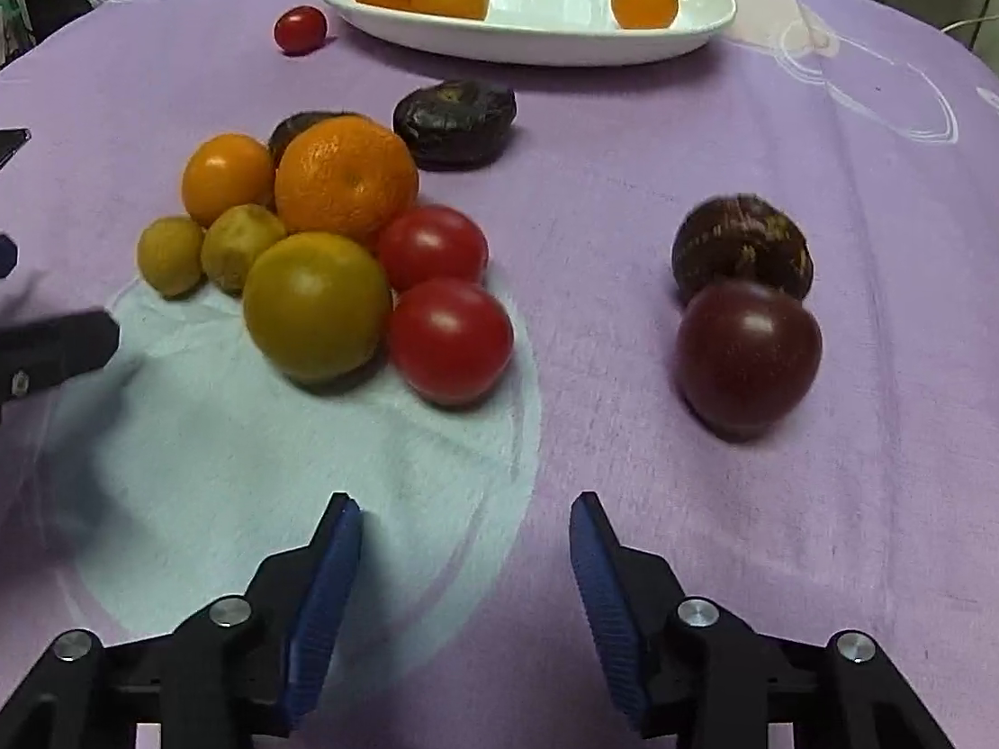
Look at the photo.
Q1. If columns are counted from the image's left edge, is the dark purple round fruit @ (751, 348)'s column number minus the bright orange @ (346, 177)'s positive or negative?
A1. positive

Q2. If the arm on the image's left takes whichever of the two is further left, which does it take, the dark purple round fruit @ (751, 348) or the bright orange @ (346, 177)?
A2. the bright orange

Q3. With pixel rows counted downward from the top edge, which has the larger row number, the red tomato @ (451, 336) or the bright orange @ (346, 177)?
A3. the red tomato

